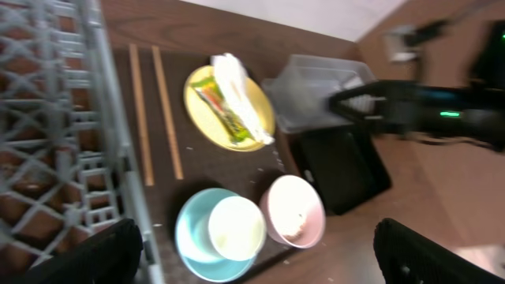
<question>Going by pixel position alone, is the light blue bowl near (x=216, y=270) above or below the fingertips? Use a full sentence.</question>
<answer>In the frame, the light blue bowl near (x=216, y=270) is below the fingertips.</answer>
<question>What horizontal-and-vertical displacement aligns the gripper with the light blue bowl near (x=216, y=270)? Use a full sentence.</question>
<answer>The alignment correction needed for the light blue bowl near (x=216, y=270) in the end effector's frame is 2.0 inches left and 9.2 inches down.</answer>
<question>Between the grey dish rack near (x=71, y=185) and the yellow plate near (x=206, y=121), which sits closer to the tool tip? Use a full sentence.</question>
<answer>Of the grey dish rack near (x=71, y=185) and the yellow plate near (x=206, y=121), the manipulator's fingertips sit nearer to the grey dish rack.</answer>
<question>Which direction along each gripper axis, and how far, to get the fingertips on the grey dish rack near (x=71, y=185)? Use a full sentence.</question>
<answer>Using the gripper's own axes, the move from the fingertips to the grey dish rack near (x=71, y=185) is 8.5 inches left, 4.2 inches down and 6.9 inches forward.</answer>
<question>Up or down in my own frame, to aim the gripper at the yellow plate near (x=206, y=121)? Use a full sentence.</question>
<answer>For pointing at the yellow plate near (x=206, y=121), the required vertical shift in the tool frame is down.</answer>
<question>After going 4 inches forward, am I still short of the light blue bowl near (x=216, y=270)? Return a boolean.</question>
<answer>true</answer>
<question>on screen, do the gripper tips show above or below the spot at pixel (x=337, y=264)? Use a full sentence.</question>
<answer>The gripper tips appear above the spot at pixel (x=337, y=264) in the picture.</answer>
